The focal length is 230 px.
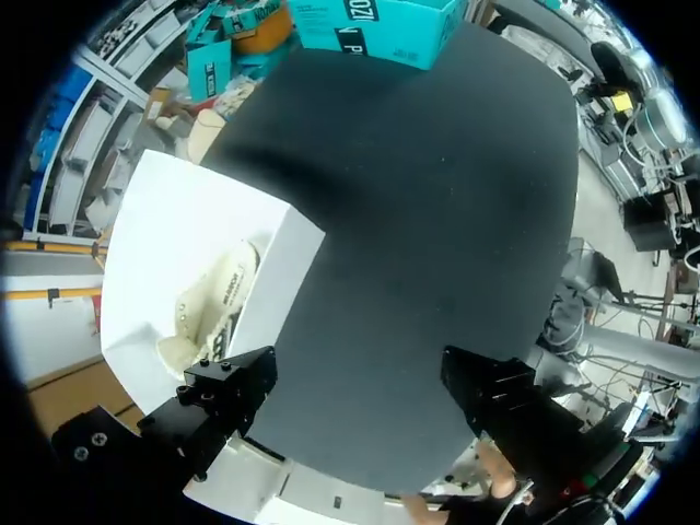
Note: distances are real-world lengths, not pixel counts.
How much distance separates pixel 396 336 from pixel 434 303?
7.1 cm

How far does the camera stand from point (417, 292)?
1.038 feet

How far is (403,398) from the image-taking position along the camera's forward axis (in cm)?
28.9

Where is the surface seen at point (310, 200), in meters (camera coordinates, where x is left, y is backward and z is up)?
(0.064, -0.365, 0.099)

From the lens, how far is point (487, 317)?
0.958ft

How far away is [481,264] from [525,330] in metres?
0.136

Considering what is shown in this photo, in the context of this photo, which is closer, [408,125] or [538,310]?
[538,310]

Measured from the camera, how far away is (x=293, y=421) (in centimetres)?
30.0

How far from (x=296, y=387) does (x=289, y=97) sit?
580mm

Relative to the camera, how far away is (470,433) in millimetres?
257

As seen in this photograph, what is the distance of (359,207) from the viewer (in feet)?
1.159

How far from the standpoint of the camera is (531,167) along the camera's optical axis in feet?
1.047

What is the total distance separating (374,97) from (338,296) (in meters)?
0.401

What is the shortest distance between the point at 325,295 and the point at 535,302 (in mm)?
339

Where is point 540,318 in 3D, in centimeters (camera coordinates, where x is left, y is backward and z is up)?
(-31.2, -27.3, -9.4)

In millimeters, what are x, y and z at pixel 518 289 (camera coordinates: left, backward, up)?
(-265, -290, -44)

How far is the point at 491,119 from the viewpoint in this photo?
0.350 m

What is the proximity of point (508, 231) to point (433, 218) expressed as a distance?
131mm

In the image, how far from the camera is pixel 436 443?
264 millimetres
